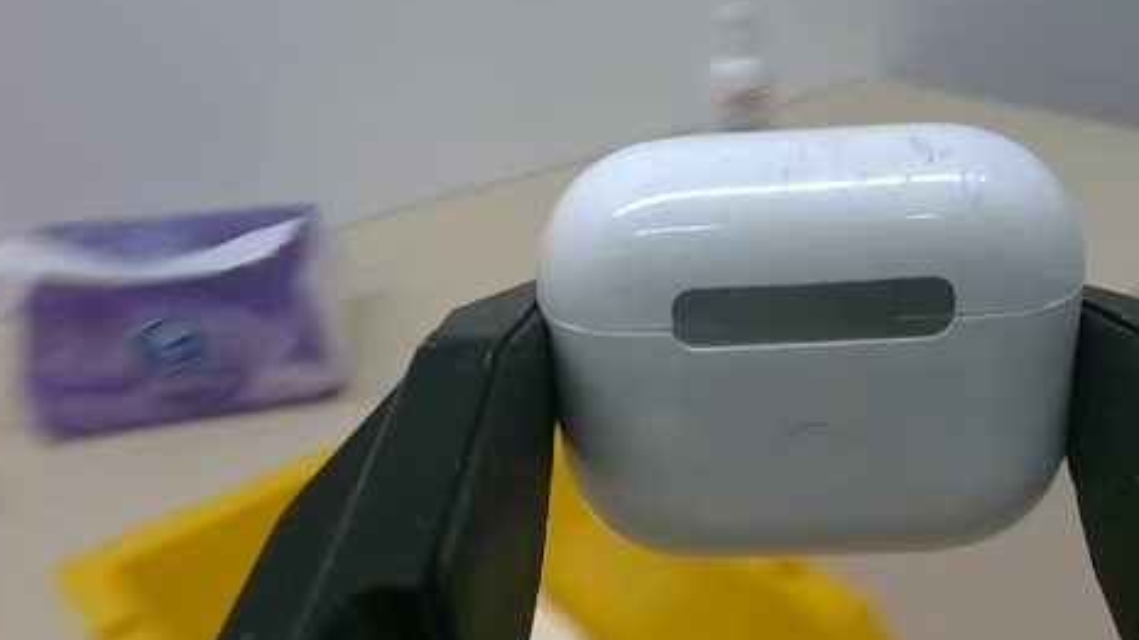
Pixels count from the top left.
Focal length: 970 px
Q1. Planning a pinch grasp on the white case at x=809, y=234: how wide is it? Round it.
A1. 5 cm

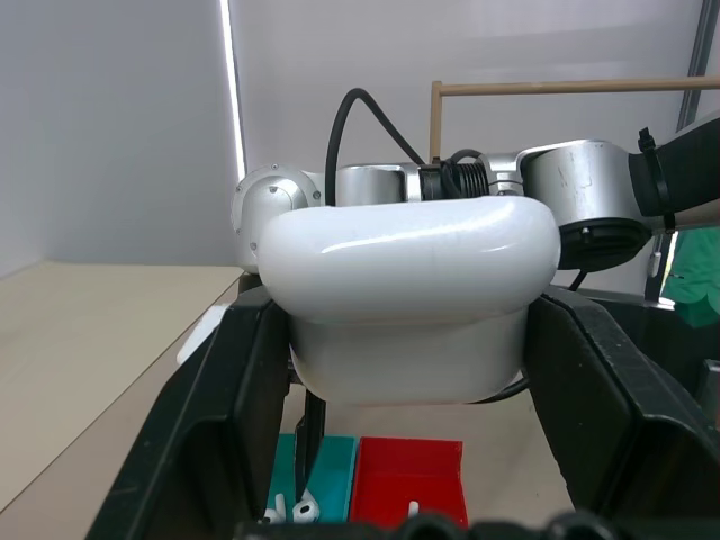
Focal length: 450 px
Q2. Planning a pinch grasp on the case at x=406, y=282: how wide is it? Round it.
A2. 5 cm

